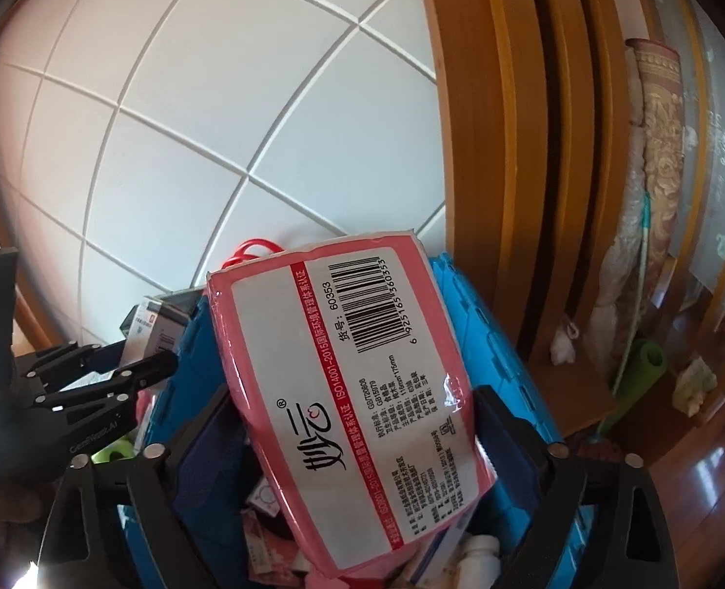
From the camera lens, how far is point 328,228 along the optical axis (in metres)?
0.713

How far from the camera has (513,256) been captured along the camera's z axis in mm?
617

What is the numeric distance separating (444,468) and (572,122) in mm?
679

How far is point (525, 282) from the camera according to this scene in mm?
661

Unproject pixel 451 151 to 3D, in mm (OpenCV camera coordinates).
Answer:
(172, -275, 518)

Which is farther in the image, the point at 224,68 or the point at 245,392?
the point at 224,68

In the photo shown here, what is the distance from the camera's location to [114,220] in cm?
61.0

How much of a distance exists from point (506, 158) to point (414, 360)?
58.9 cm

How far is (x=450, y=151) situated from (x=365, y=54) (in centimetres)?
28.0

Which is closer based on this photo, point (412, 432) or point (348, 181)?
point (412, 432)

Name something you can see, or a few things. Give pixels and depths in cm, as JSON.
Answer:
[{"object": "pink plastic tissue pack", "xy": [357, 398], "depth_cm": 9.2}]

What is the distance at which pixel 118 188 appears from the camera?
56.9 centimetres

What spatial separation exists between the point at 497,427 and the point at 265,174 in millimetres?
676

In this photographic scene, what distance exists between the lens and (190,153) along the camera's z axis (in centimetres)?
56.3

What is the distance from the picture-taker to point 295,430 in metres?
0.086

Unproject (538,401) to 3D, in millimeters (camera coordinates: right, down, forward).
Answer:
(164, 98, 234)

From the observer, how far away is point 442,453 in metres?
0.094

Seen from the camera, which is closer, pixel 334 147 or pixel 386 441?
pixel 386 441
